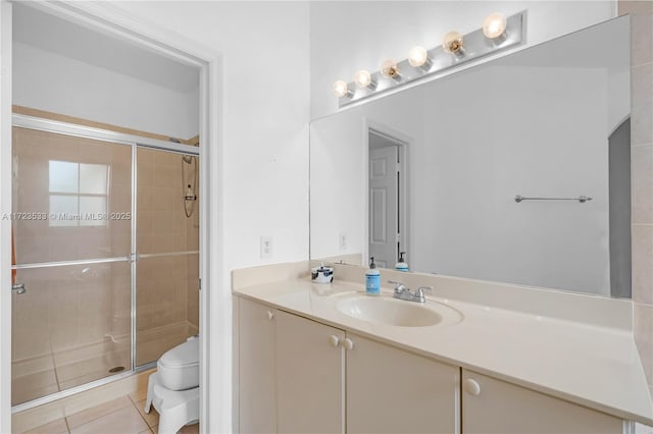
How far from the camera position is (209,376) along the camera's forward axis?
4.92 feet

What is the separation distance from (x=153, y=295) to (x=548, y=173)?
2.96 meters

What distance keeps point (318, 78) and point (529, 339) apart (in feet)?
5.52

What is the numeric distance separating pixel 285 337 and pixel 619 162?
4.40 ft

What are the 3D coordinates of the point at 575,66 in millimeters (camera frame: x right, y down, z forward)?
(870, -525, 1096)

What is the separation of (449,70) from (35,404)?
2948mm

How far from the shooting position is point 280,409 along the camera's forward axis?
1.32 m

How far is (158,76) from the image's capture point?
8.51ft

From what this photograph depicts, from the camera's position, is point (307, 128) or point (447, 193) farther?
point (307, 128)

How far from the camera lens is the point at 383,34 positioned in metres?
1.61

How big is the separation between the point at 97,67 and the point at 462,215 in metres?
2.84

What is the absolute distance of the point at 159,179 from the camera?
110 inches

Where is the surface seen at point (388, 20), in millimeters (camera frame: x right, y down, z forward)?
(311, -988, 1580)

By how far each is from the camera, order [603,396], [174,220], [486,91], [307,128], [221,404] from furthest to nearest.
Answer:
[174,220]
[307,128]
[221,404]
[486,91]
[603,396]

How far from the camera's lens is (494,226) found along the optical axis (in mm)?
1304

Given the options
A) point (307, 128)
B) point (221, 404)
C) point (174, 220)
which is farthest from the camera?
point (174, 220)

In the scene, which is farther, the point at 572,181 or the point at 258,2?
the point at 258,2

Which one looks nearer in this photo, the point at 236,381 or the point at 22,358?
the point at 236,381

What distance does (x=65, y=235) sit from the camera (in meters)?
2.31

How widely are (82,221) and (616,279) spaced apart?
3.11 m

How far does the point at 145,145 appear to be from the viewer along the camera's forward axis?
8.65ft

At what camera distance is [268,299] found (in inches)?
54.9

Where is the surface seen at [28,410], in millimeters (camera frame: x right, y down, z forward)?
(-1743, 1129, 1834)
